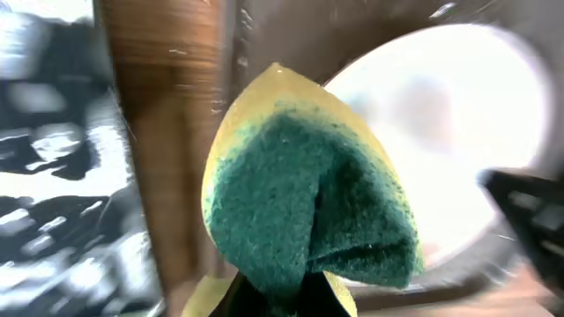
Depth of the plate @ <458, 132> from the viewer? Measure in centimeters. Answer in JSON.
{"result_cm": 19.3}
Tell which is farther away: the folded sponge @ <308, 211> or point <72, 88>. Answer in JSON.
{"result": "point <72, 88>"}
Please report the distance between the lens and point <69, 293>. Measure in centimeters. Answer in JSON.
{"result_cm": 19.4}
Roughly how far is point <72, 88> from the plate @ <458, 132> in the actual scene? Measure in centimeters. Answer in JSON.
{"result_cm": 22.8}
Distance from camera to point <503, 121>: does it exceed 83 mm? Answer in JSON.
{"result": true}
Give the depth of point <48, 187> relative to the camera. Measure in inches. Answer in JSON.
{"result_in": 6.1}
